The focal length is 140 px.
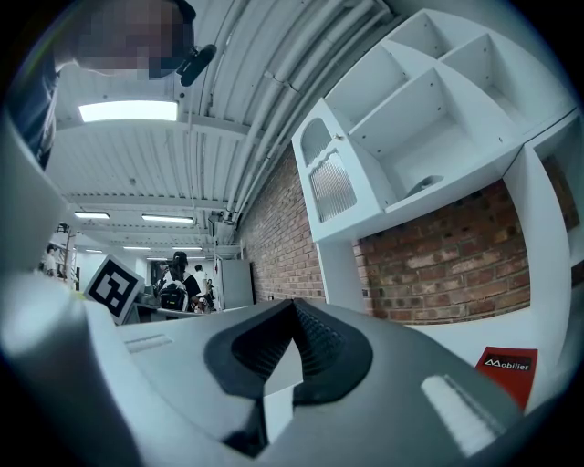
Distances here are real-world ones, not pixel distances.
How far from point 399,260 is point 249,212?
2.50 m

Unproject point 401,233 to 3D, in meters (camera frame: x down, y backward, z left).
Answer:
(0.015, -0.518, -0.468)

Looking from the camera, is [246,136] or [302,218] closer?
[302,218]

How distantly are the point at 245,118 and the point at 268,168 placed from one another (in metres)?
0.68

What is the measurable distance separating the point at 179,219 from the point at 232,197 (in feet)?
4.98

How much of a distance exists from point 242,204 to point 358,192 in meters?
2.25

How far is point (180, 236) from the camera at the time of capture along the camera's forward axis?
3.68 meters

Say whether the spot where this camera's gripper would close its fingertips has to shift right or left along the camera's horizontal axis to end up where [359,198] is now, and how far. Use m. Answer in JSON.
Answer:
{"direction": "right", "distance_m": 0.196}

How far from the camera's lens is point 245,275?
2.18 m

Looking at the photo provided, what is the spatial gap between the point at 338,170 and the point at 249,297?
2.28m

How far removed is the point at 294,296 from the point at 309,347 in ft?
4.09

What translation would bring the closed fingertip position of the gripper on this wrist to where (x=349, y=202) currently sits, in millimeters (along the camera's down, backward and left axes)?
(-138, -315, -183)

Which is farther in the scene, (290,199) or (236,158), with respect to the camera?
(236,158)

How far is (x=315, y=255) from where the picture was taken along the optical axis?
99.9 centimetres

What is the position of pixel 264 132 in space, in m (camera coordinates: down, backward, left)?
(-1.187, -1.474, 0.374)

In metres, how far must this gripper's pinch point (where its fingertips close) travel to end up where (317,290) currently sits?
0.96

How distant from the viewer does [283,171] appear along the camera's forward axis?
4.861 ft

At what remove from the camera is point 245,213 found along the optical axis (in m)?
2.80

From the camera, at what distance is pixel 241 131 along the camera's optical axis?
130.5 cm

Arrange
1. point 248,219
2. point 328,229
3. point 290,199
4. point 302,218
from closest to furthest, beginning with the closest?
point 328,229, point 302,218, point 290,199, point 248,219

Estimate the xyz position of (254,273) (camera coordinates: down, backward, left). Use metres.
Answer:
(0.743, -2.254, 0.692)

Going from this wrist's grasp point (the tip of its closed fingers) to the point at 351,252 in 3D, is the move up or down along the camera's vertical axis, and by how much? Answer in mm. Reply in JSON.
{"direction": "down", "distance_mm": 57}

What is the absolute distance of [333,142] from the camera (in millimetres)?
463

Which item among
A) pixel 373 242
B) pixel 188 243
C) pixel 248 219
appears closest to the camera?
pixel 373 242

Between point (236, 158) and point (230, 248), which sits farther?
point (230, 248)

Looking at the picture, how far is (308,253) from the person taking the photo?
1.06m

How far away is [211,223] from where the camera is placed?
122.74 inches
